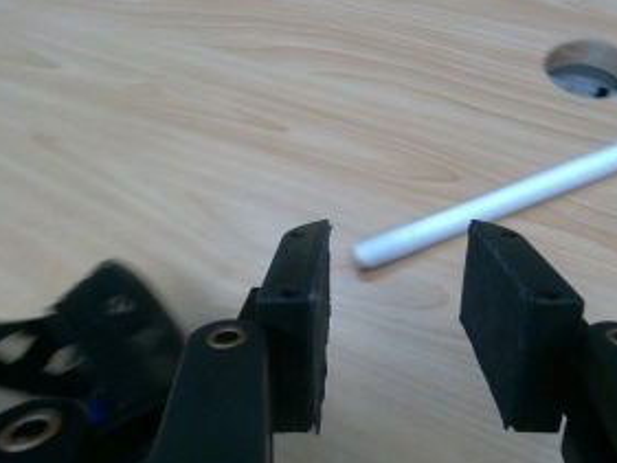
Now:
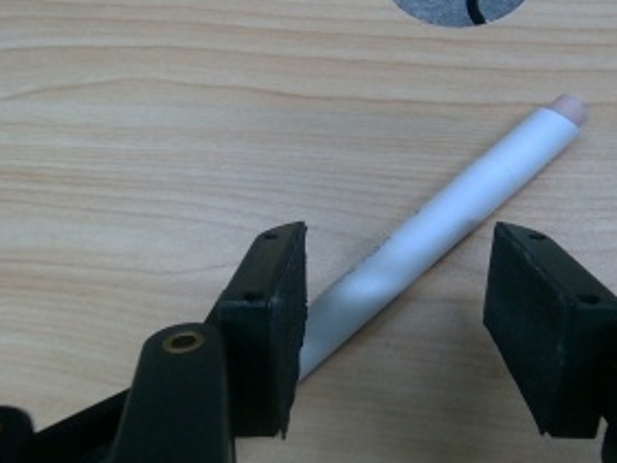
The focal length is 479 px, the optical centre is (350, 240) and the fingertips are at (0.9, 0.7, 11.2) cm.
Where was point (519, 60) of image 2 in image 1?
[614, 121]
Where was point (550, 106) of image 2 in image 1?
out of view
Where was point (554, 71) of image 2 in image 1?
out of view
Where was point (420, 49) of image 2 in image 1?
[556, 102]
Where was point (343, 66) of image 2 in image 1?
[509, 101]
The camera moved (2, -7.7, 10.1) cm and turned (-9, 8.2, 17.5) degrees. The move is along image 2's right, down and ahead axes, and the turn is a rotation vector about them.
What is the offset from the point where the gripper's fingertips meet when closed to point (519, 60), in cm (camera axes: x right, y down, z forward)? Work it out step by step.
Match in image 1: (614, 121)
Lens distortion: small
Corrected for the turn = (614, 121) rotated by (9, -8.2, -17.5) degrees = (487, -17)
Parallax in y = -17 - 60 = -77 px
Pixels from centre = -17 - 240 = -257 px
Depth = (focal length × move down - pixels from centre × move ahead) / parallax = (479 × (-7.7) - (-257) × 10.1) / (-77) = (-3688.3 - (-2595.7)) / (-77) = -1092.6 / (-77) = 14.2 cm
Right of the camera = (x - centre x) × depth / focal length = (519 - 350) × 14.2 / 479 = 5.0 cm
Down from the camera = (y - centre y) × depth / focal length = (60 - 240) × 14.2 / 479 = -5.3 cm
Offset = (right, down, depth) - fingertips = (5.0, -5.3, 14.2) - (0.9, 0.7, 11.2) = (4.1, -6.0, 3.0) cm
Would the fingertips close on that exact spot? no
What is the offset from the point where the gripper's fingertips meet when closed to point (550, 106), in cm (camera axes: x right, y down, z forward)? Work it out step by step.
Match in image 1: out of view, so can't triangulate
Depth ≈ 12.6 cm
Right of the camera = (x - centre x) × depth / focal length = (550 - 350) × 12.6 / 479 = 5.3 cm
Down from the camera = (y - centre y) × depth / focal length = (106 - 240) × 12.6 / 479 = -3.5 cm
Offset = (right, down, depth) - fingertips = (5.3, -3.5, 12.6) - (0.9, 0.7, 11.2) = (4.4, -4.2, 1.4) cm
Would the fingertips close on that exact spot? no
